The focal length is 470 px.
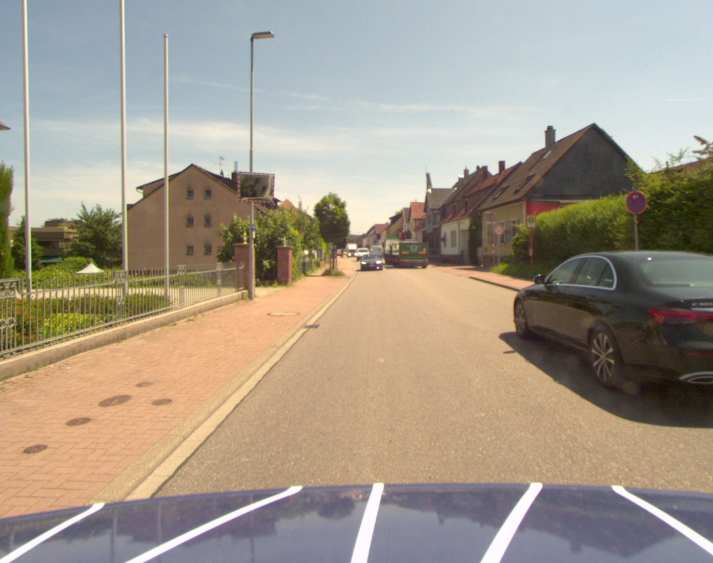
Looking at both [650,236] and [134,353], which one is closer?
[134,353]

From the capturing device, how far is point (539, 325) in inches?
268

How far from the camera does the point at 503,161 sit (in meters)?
45.1

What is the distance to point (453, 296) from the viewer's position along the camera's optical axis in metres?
16.1

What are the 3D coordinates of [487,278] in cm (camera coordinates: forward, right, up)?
(2409, 697, 17)

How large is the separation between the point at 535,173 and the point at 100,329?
3051 cm

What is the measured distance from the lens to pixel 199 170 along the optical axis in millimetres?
46446

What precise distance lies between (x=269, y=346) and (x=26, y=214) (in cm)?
625

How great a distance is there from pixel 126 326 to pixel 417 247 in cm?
3168

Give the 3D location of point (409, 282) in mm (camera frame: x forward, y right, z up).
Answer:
(23286, 2746, -3)

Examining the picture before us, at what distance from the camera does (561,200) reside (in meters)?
29.5

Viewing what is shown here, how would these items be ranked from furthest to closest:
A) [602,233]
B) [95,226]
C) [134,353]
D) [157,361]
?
[95,226] → [602,233] → [134,353] → [157,361]

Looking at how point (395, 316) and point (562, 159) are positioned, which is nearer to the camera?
point (395, 316)

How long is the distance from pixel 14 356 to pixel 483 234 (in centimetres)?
3914

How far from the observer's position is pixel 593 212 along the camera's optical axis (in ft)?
55.3

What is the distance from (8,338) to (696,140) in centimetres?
1410

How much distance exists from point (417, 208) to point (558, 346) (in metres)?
68.7

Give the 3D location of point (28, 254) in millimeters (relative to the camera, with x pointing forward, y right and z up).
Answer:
(10268, -6907, 590)

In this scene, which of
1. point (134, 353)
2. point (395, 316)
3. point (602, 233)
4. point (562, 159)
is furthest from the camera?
point (562, 159)

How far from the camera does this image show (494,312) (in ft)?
39.8

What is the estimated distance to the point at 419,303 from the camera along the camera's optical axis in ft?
46.2

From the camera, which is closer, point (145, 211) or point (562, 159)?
point (562, 159)

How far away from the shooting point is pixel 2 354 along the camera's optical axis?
6.06 m
